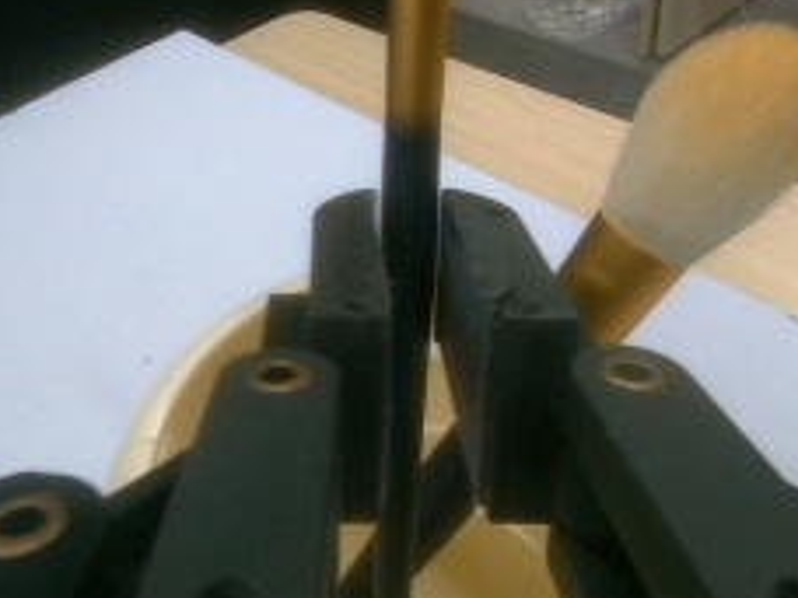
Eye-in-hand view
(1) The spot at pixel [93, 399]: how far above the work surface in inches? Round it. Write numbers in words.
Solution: Zero inches.
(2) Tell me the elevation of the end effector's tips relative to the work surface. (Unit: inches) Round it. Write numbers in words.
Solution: Five inches.
